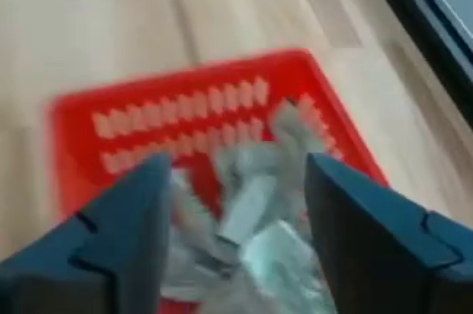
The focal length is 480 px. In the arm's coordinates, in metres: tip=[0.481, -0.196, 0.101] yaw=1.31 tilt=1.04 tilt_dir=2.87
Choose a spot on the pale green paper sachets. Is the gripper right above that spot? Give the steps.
Pale green paper sachets: at (242, 220)
Spot straight below the gripper: (225, 292)
Gap right in the image ≈ 0.007 m
Gap up in the image ≈ 0.026 m
Image right, in the arm's axes = (cos(yaw), sin(yaw)) = (cos(1.31), sin(1.31)) = (0.258, 0.966)
Image up, in the arm's axes = (-sin(yaw), cos(yaw)) = (-0.966, 0.258)
Move = gap right × image right + gap up × image up = 0.007 × (0.258, 0.966) + 0.026 × (-0.966, 0.258) = (-0.023, 0.013) m
Target = tip + move = (0.481, -0.196) + (-0.023, 0.013) = (0.458, -0.183) m
Length of the move = √((-0.023)² + 0.013²) = 0.026 m
Lined up (within 0.02 m)? 0.026 ≥ 0.02, so no
